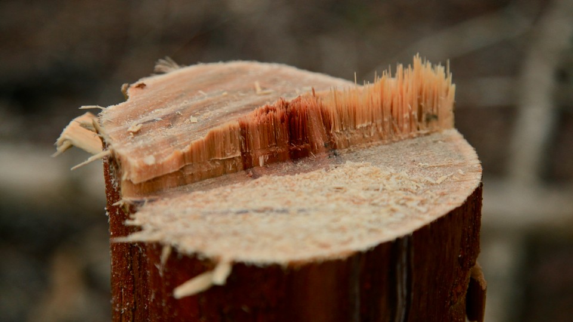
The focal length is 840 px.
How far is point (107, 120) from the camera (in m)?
0.287
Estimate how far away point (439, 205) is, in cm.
24.9
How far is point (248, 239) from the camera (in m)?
0.226
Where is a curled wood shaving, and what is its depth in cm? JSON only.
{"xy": [204, 281], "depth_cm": 22.1}
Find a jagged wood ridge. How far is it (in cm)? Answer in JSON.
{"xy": [299, 128], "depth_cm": 28.7}
